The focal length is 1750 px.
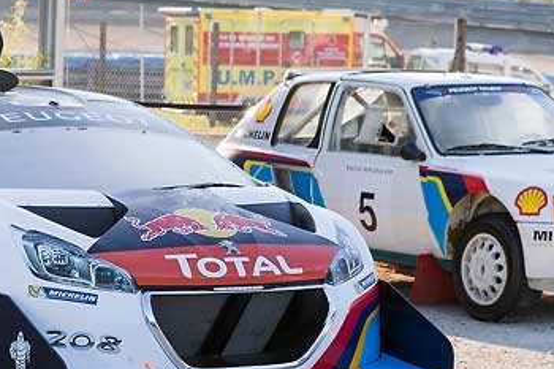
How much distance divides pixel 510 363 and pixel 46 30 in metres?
7.77

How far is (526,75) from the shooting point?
34062mm

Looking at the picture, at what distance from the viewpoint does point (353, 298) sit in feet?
25.3

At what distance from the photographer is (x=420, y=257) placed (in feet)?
36.9

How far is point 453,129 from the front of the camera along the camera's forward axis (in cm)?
1147

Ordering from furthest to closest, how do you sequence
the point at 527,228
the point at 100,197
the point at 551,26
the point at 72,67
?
the point at 551,26, the point at 72,67, the point at 527,228, the point at 100,197

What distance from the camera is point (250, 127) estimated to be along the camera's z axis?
12.6m

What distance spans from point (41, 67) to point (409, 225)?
18.5ft

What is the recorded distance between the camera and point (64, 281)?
7.08 metres

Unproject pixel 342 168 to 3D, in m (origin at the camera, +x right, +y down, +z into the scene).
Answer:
(0.44, -0.11, 11.75)

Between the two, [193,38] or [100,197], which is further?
[193,38]

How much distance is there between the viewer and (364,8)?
142 feet

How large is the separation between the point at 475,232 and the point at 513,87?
59.2 inches

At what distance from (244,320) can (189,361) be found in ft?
1.01

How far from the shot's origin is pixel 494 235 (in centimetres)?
1078

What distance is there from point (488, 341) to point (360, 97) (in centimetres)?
255

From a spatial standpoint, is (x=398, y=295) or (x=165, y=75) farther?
(x=165, y=75)

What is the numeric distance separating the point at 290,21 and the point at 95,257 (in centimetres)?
2626

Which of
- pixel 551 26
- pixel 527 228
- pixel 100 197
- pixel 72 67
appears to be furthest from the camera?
pixel 551 26

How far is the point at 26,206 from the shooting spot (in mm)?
7448

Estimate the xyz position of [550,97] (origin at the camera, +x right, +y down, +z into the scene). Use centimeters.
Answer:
(188, -60, 1225)

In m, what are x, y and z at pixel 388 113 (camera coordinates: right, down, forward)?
(0.74, -0.47, 11.73)
